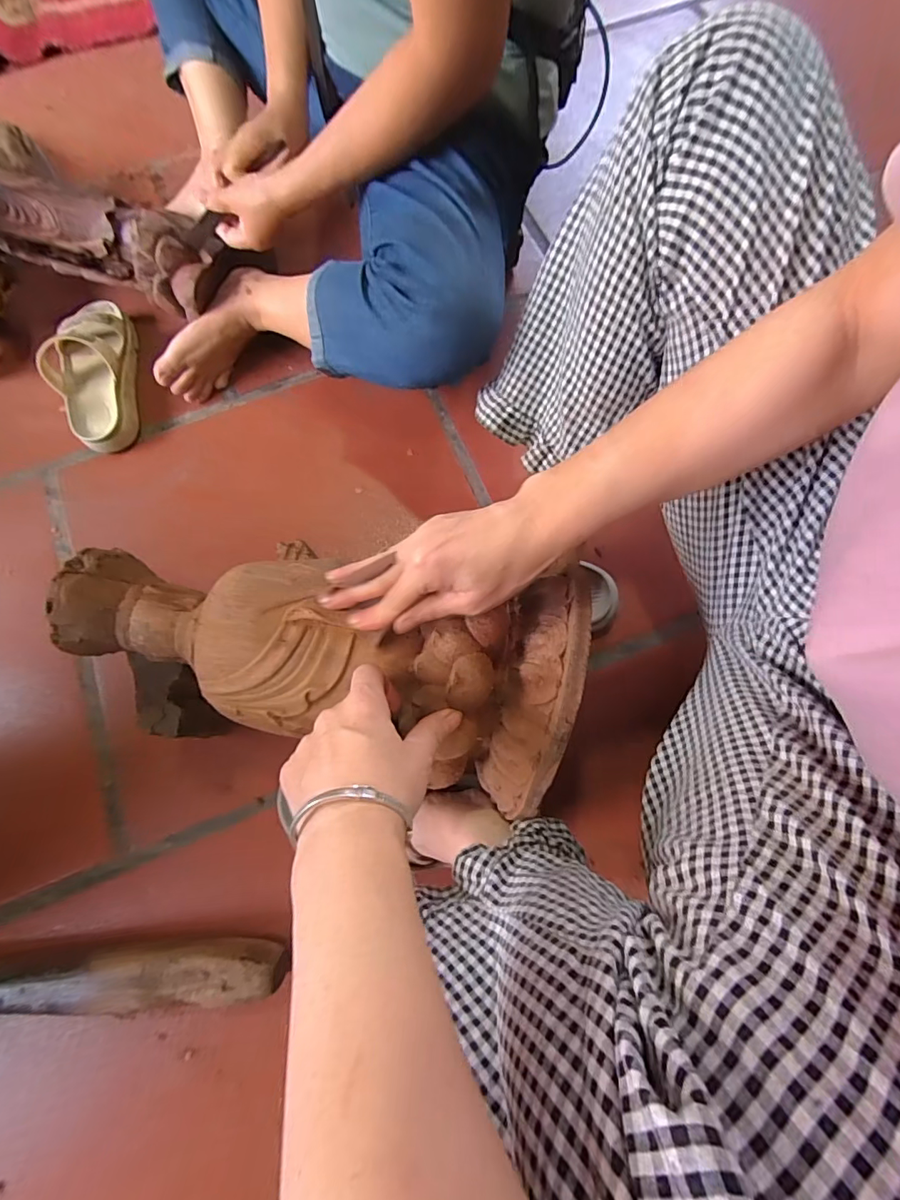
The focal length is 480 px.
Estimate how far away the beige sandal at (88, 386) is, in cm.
64.2
